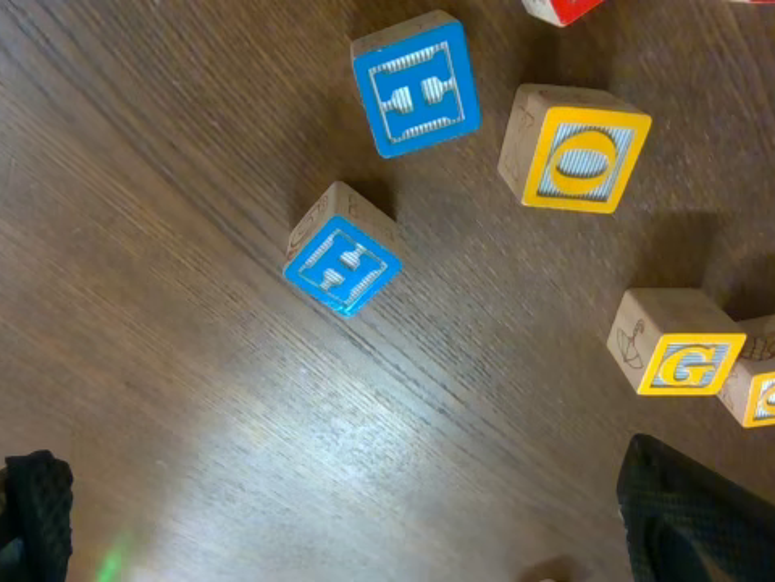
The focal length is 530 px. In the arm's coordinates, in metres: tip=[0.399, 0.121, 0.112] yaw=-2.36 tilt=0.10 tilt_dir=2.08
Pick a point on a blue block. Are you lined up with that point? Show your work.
Blue block: at (344, 265)
Going straight down, the gripper lands at: (335, 250)
Offset right in the picture ≈ 0.003 m
Offset up in the picture ≈ -0.006 m
Picture right, in the arm's axes = (cos(yaw), sin(yaw)) = (cos(-2.36), sin(-2.36)) = (-0.710, -0.704)
Picture up, in the arm's axes = (-sin(yaw), cos(yaw)) = (0.704, -0.710)
Move = offset right × picture right + offset up × picture up = 0.003 × (-0.710, -0.704) + (-0.006) × (0.704, -0.710) = (-0.006, 0.002) m
Target = tip + move = (0.399, 0.121) + (-0.006, 0.002) = (0.393, 0.123) m
Distance to move = √((-0.006)² + 0.002²) = 0.006 m
Lined up (within 0.02 m)? 0.006 < 0.02, so yes
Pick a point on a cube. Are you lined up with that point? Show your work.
Cube: at (674, 338)
Going straight down, the gripper lands at: (335, 250)
Offset right in the picture ≈ 0.122 m
Offset up in the picture ≈ -0.033 m
Picture right, in the arm's axes = (cos(yaw), sin(yaw)) = (cos(-2.36), sin(-2.36)) = (-0.710, -0.704)
Picture up, in the arm's axes = (-sin(yaw), cos(yaw)) = (0.704, -0.710)
Move = offset right × picture right + offset up × picture up = 0.122 × (-0.710, -0.704) + (-0.033) × (0.704, -0.710) = (-0.110, -0.062) m
Target = tip + move = (0.399, 0.121) + (-0.110, -0.062) = (0.289, 0.059) m
Distance to move = √((-0.110)² + (-0.062)²) = 0.126 m
Lined up (within 0.02 m)? 0.126 ≥ 0.02, so no
